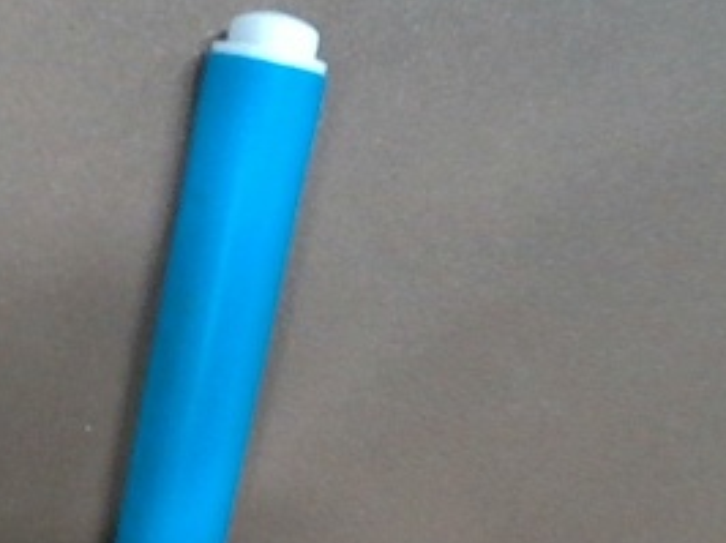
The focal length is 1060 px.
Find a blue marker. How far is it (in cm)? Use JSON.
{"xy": [263, 85], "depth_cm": 13.2}
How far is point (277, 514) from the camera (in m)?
0.160
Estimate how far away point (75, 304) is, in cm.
14.9
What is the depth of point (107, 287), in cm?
14.9
